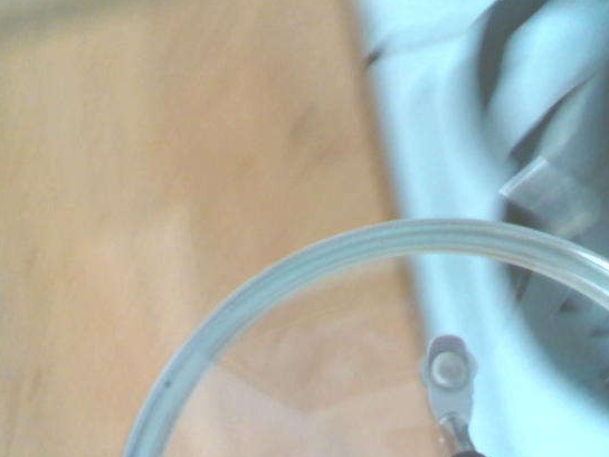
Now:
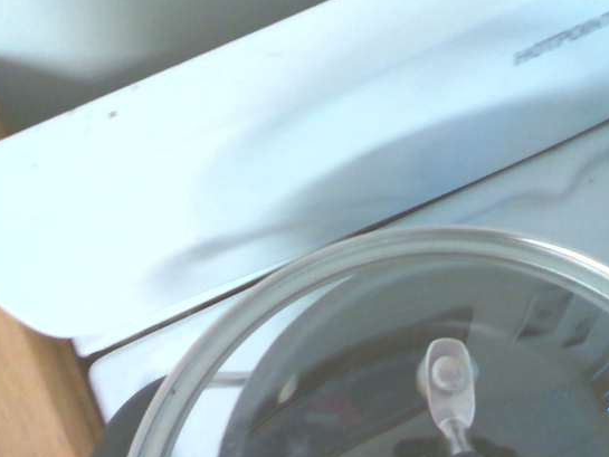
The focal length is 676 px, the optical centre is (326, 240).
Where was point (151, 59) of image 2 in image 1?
out of view
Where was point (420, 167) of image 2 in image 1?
out of view
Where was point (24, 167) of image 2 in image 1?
out of view
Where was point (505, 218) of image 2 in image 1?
out of view
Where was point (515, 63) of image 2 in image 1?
out of view
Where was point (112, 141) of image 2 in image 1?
out of view
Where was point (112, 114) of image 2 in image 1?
out of view
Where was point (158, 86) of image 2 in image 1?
out of view
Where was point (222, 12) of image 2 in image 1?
out of view
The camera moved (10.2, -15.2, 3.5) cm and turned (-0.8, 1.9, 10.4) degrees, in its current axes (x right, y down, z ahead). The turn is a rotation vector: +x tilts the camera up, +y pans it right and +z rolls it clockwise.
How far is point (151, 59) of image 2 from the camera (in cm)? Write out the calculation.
Match in image 1: out of view, so can't triangulate
Depth by eye ~ 38.6 cm
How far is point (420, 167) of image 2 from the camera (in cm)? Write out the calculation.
Match in image 1: out of view, so can't triangulate
Depth by eye ~ 31.4 cm
